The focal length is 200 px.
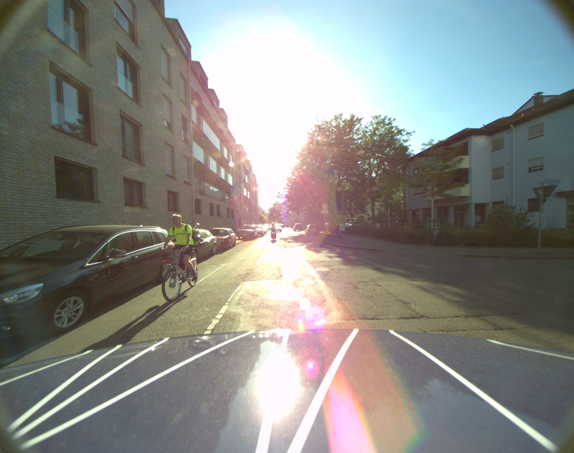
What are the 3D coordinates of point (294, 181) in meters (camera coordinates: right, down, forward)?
(1.03, -7.38, 31.77)

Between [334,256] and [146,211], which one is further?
[146,211]

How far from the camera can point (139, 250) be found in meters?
5.30

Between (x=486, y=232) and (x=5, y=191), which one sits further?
(x=486, y=232)

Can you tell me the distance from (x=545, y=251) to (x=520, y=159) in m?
15.0

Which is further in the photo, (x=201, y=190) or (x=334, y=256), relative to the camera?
(x=201, y=190)

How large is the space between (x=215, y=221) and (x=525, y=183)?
28065 mm

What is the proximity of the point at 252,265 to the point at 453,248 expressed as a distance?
9772mm

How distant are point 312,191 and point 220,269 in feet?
74.3

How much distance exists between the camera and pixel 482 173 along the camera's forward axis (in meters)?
19.8

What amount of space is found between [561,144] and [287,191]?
2932cm

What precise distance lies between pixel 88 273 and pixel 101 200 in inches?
231

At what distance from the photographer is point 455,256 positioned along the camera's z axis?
851cm

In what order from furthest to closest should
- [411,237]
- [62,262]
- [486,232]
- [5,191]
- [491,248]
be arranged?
[411,237] → [486,232] → [491,248] → [5,191] → [62,262]

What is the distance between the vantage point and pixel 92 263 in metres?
3.73

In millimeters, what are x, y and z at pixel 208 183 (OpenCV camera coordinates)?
(-9557, -5451, 24099)

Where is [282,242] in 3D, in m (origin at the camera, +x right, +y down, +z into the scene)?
(-0.53, 1.22, 17.90)

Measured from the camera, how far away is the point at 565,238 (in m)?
9.71

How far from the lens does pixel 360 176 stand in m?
25.4

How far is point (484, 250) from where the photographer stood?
29.8 ft

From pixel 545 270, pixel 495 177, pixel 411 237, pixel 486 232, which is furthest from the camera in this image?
pixel 495 177

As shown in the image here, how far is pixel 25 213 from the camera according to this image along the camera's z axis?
5423 millimetres

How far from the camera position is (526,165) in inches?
677
